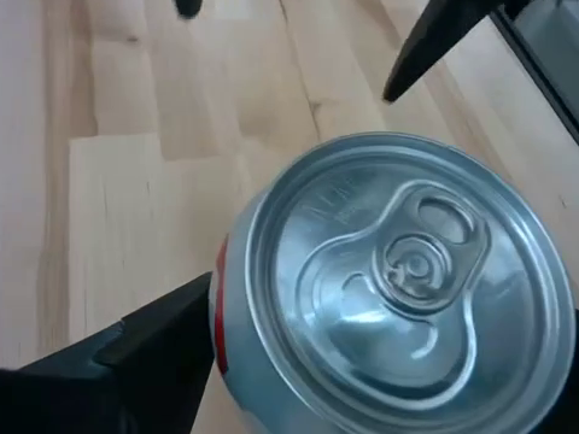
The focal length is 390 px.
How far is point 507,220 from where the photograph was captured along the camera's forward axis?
7.9 cm

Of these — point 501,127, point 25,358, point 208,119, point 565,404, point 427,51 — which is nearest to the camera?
point 565,404

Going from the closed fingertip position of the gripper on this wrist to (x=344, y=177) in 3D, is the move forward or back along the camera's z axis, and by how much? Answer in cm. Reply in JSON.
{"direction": "back", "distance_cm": 2.6}

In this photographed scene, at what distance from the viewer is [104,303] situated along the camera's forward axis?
0.17m

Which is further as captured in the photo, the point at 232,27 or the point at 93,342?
the point at 232,27

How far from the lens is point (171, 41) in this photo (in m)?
0.25

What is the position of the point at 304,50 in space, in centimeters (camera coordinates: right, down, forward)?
(1.1, -11.5, 26.9)

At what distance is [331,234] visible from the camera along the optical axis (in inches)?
3.02

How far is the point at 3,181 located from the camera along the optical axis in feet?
0.62

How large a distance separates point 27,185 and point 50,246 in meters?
0.04

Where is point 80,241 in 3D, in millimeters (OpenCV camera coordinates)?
(-94, 11, 181)

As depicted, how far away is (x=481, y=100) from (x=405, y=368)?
26.2cm

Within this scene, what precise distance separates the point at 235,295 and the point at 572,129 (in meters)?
0.30

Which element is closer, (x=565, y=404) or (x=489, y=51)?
(x=565, y=404)

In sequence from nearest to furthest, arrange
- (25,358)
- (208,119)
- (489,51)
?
(25,358)
(208,119)
(489,51)

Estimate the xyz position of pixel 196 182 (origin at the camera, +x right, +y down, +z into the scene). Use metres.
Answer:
(-0.048, -0.018, 0.205)

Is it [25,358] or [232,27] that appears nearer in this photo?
[25,358]

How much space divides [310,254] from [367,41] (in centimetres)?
25.6

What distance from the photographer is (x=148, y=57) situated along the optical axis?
243mm

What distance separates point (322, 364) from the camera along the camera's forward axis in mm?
66

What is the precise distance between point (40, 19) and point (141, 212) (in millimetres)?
151

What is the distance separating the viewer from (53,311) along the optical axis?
0.544 ft

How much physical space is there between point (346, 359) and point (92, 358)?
0.134 ft

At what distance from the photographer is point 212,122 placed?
226 millimetres

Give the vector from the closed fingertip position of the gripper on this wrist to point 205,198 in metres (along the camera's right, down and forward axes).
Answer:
(-0.059, -0.030, 0.093)

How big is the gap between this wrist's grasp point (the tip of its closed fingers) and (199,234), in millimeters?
103

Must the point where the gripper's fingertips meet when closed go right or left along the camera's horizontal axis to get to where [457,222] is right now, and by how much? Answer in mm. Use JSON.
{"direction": "right", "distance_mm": 18}
